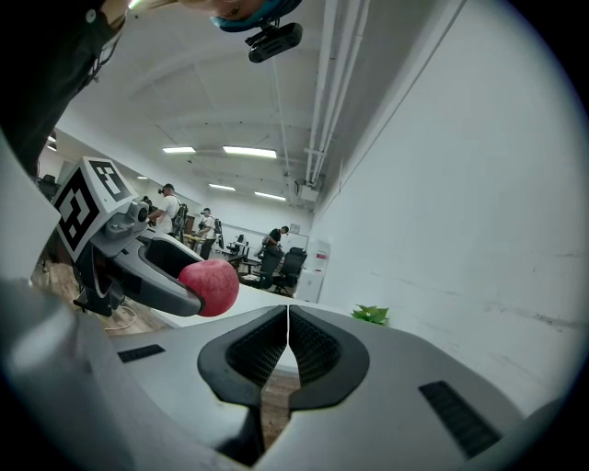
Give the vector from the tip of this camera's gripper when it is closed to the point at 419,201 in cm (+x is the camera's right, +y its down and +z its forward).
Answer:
(54.4, -19.5, 36.3)

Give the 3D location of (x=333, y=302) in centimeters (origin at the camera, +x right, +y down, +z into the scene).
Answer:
(37.4, 65.0, 122.9)

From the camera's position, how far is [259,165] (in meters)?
4.07

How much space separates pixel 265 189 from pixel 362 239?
488.8 centimetres

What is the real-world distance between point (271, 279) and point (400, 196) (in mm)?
2209

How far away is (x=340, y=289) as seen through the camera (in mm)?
1163

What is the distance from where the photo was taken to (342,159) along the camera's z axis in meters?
2.25

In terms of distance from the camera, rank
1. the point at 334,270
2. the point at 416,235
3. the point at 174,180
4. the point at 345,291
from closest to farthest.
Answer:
the point at 416,235
the point at 345,291
the point at 334,270
the point at 174,180

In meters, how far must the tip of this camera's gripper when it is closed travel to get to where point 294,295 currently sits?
1.94

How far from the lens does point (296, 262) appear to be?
9.825 feet

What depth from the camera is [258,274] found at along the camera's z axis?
7.572ft

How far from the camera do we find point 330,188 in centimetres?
294.6

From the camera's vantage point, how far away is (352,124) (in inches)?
74.52

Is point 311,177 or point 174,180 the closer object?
point 311,177

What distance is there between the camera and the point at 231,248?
5126 mm

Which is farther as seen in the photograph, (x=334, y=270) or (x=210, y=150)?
(x=210, y=150)

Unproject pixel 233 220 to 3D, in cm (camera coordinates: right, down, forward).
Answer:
(-241.5, -56.7, 515.8)

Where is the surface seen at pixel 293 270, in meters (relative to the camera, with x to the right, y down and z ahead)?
(-0.035, 0.772, 2.888)

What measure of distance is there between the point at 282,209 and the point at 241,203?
1.64 meters

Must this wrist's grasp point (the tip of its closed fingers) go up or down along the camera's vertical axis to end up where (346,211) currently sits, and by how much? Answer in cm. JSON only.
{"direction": "up", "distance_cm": 33.9}

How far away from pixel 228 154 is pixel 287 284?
163.01 inches

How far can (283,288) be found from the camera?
2689 mm

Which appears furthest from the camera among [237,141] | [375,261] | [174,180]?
[174,180]

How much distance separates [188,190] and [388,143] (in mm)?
6376

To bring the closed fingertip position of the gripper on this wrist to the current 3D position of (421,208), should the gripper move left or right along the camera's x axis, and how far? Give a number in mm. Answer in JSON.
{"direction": "right", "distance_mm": 536}

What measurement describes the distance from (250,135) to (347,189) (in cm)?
287.8

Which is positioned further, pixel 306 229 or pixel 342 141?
pixel 306 229
